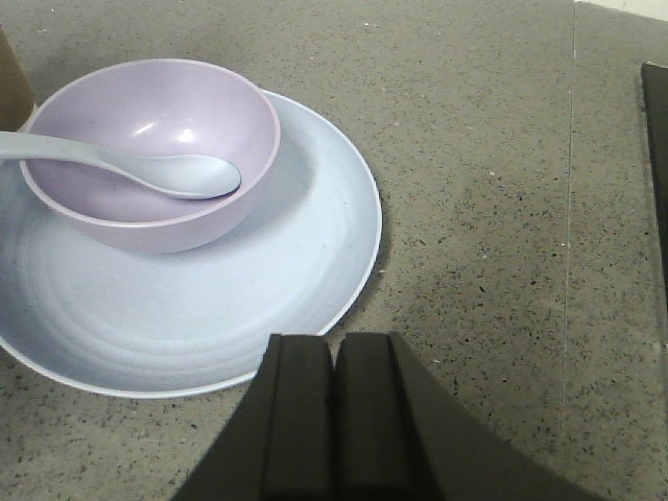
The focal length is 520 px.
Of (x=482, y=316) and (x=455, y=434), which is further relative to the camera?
(x=482, y=316)

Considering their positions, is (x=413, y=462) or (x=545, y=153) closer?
(x=413, y=462)

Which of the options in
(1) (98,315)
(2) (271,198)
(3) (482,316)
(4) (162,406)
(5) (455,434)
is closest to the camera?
(5) (455,434)

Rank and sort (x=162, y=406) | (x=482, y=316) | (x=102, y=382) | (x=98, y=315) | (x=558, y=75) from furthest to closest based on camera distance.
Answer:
(x=558, y=75)
(x=482, y=316)
(x=98, y=315)
(x=162, y=406)
(x=102, y=382)

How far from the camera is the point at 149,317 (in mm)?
274

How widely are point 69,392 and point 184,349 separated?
56 mm

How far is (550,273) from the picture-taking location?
0.322 meters

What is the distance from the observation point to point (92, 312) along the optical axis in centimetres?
27.2

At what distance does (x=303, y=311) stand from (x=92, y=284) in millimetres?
115

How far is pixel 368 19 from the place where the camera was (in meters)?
0.486

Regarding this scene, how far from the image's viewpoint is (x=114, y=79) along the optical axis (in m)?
0.313

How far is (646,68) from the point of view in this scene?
1.518 feet

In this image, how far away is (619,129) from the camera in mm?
416

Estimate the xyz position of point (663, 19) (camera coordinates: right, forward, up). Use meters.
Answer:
(0.339, 0.534, 0.221)

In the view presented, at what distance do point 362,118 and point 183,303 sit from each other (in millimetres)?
200

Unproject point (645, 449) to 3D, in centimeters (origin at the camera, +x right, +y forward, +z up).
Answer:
(15.7, 26.1, -10.8)

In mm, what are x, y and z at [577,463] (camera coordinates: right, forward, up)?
(119, 254, -112)

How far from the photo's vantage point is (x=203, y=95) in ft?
1.077

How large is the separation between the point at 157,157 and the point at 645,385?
30.6 centimetres

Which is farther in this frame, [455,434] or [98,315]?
[98,315]

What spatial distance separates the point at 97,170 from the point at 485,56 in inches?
13.32

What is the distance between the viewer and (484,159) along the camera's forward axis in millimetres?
381

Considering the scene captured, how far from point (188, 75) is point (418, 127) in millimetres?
171
